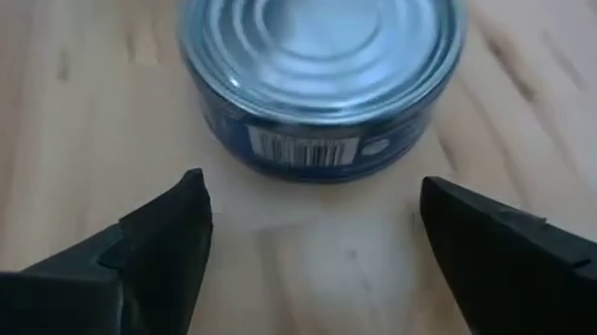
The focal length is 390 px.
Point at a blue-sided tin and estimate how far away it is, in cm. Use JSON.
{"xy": [321, 19], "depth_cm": 10.6}
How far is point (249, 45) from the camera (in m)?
0.10
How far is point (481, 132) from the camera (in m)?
0.13
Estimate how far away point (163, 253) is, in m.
0.07
